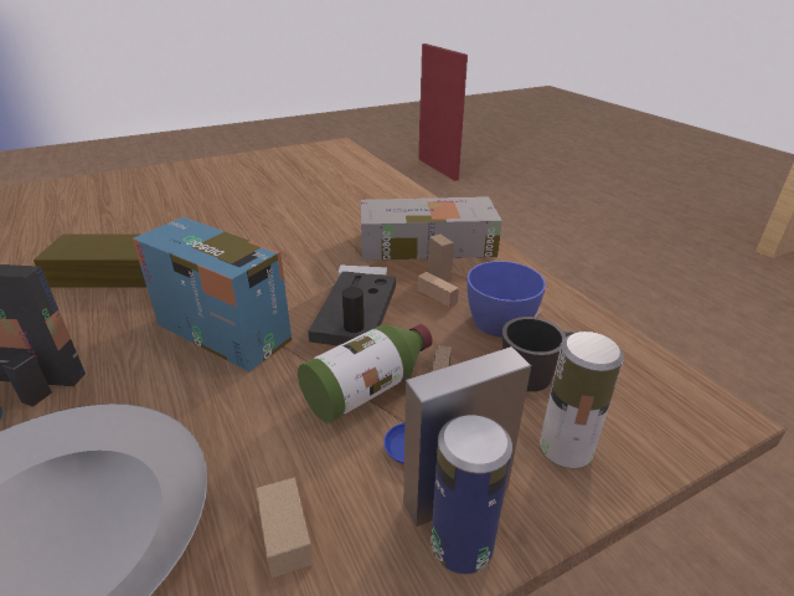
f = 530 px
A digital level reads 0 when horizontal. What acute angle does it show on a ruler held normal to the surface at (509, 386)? 0 degrees
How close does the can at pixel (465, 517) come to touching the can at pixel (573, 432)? 10 centimeters
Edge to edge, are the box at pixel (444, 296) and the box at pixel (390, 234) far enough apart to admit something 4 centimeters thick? yep
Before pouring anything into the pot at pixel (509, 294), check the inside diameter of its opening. 10 centimeters
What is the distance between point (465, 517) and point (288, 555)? 15 centimeters
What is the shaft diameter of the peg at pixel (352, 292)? 3 centimeters
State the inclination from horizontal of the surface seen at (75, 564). 0 degrees
